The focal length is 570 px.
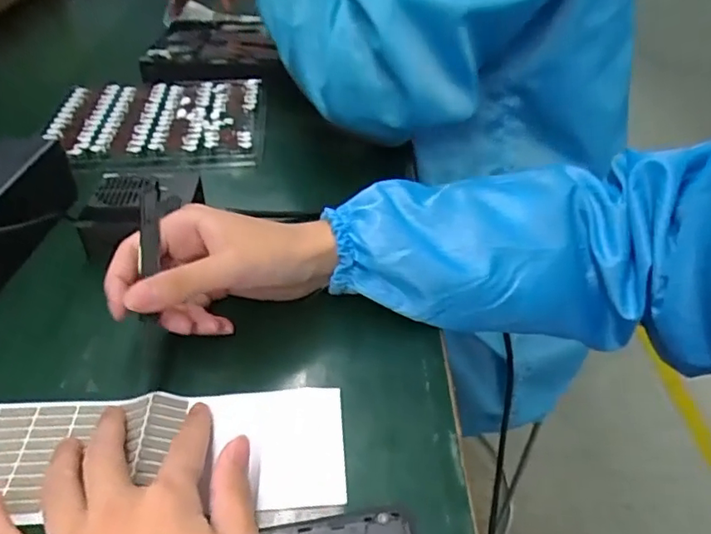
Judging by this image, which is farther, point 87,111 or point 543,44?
point 87,111

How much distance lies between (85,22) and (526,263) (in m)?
1.186

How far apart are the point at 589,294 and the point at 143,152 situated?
398 millimetres

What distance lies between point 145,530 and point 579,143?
46.5cm

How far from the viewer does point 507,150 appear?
0.528m

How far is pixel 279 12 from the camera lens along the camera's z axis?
0.489 metres

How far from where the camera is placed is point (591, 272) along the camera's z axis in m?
0.388

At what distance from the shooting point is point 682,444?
1.084 meters

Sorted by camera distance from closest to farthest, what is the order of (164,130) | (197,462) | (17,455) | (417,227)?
(197,462) → (17,455) → (417,227) → (164,130)

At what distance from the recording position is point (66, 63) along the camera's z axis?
1224 millimetres

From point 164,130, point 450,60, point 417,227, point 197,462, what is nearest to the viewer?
point 197,462

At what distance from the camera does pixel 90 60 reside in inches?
48.21

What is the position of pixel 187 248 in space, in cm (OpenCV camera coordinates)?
(-10.1, -1.1, 34.2)

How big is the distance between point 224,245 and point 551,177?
22.2 centimetres

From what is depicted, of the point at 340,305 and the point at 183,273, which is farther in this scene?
the point at 340,305

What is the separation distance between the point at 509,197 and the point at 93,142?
1.269 ft

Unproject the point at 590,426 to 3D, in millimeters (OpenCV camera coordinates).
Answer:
(459, 311, 1107)

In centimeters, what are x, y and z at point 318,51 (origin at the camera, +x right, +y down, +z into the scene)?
(-3.0, -17.2, 45.3)

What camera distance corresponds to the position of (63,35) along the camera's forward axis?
3.908 ft

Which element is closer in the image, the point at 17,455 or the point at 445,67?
the point at 17,455

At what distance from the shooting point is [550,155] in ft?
1.704

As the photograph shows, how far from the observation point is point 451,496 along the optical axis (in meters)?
0.280

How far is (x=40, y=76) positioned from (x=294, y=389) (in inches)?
47.66
